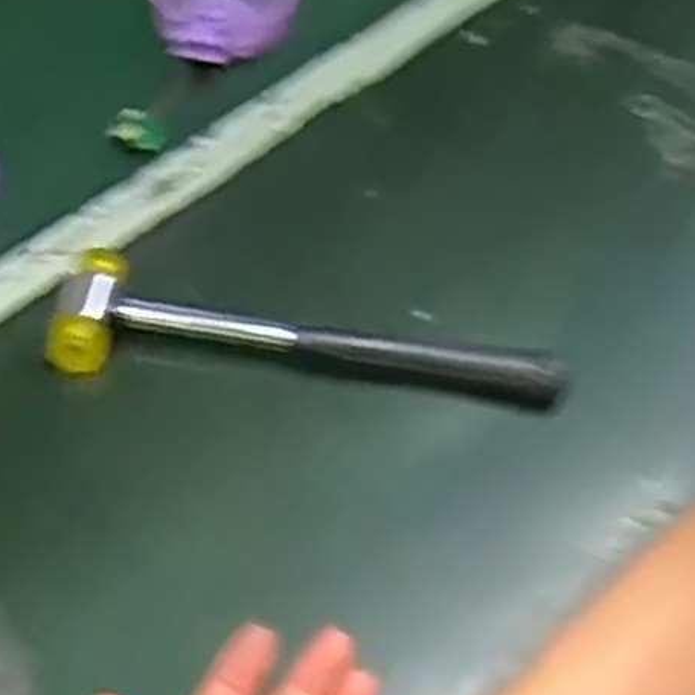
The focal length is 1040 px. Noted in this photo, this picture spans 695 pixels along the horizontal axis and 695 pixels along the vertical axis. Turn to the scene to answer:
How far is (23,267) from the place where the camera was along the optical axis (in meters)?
0.537

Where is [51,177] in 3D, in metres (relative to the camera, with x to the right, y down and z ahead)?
(-0.201, -0.114, 0.699)

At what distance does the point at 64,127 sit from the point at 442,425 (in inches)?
13.67

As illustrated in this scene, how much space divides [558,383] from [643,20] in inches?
20.62

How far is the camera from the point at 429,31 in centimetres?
69.0

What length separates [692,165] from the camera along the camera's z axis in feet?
2.092

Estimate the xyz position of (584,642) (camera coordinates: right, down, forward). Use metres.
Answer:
(0.091, 0.114, 0.405)

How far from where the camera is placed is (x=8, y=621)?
406 mm

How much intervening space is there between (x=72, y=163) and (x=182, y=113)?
0.089m

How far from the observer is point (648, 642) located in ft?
1.308

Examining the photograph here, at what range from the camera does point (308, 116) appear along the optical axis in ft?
2.083

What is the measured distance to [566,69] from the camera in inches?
26.30

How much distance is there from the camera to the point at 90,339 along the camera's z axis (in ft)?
1.558

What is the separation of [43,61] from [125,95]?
0.205 ft

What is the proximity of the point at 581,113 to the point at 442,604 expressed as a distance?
316 millimetres

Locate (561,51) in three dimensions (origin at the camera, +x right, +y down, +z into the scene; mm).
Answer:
(128, -178, 671)

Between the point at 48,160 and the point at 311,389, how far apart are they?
0.304 meters

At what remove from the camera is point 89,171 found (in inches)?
27.22
